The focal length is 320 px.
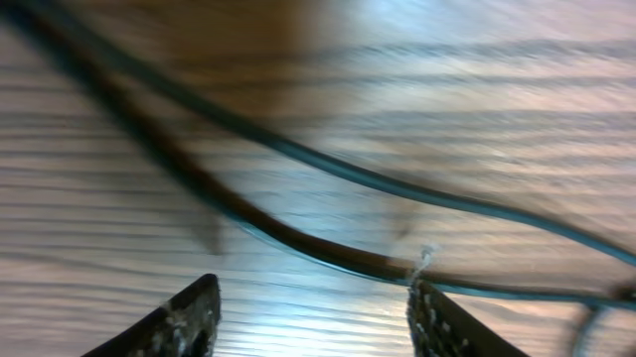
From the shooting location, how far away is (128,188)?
0.091m

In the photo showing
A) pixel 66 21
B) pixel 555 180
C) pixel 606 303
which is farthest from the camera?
pixel 606 303

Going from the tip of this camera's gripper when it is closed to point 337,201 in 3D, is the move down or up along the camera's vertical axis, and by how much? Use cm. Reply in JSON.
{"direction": "up", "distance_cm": 2.7}

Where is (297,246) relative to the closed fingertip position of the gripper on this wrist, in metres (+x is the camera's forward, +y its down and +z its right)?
(0.010, -0.012, -0.006)

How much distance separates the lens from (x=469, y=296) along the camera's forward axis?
123mm

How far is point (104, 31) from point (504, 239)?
0.426 feet

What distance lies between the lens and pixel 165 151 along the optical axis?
8.6 centimetres

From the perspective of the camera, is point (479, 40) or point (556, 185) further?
point (556, 185)

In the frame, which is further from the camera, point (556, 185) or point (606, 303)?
point (606, 303)

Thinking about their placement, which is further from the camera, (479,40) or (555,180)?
(555,180)

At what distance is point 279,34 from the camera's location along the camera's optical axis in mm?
74

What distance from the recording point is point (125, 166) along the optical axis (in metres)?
0.088

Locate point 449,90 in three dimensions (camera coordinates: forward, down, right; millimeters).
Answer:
(84, -23, 34)

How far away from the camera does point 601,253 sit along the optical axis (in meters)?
0.117

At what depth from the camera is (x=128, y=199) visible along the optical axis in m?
0.093

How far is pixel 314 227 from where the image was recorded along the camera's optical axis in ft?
0.334

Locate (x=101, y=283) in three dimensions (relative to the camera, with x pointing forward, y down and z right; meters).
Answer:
(0.107, 0.035, -0.073)

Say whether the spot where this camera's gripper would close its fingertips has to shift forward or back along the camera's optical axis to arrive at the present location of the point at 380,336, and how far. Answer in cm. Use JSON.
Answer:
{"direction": "forward", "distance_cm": 3.6}

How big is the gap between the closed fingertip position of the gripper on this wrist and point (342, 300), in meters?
0.028

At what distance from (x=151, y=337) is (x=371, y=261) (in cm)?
7.1

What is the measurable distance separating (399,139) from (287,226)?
0.043m

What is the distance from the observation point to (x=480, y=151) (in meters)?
0.093

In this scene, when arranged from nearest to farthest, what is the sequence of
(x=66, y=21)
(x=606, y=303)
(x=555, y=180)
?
(x=66, y=21), (x=555, y=180), (x=606, y=303)

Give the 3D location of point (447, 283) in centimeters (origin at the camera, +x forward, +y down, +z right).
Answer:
(11.9, 3.8, 4.7)

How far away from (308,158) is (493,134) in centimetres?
5.2

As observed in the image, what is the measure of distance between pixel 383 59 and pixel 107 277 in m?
0.109

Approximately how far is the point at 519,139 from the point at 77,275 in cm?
14.4
